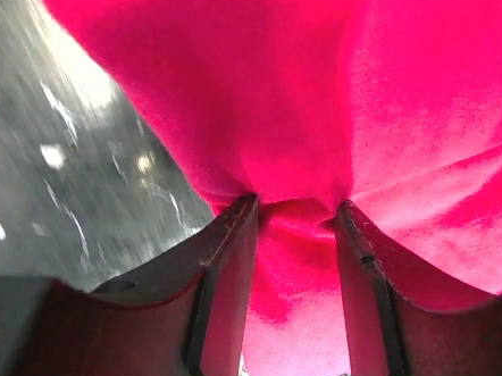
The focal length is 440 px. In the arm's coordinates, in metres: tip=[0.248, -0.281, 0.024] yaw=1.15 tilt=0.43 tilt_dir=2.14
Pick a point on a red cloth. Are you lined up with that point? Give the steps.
Red cloth: pixel (327, 39)
Spot straight below the gripper: (292, 208)
Gap right in the image ≈ 0.008 m
Gap up in the image ≈ 0.057 m
Image right, in the arm's axes = (cos(yaw), sin(yaw)) = (cos(1.15), sin(1.15)) = (0.408, 0.913)
Image up, in the arm's axes = (-sin(yaw), cos(yaw)) = (-0.913, 0.408)
Move = gap right * image right + gap up * image up = 0.008 * (0.408, 0.913) + 0.057 * (-0.913, 0.408) = (-0.049, 0.031) m
Goal = tip + move = (0.248, -0.281) + (-0.049, 0.031) = (0.199, -0.250) m
Length of the move = sqrt((-0.049)^2 + 0.031^2) = 0.058 m
Lined up (within 0.02 m)? 0.058 >= 0.02, so no
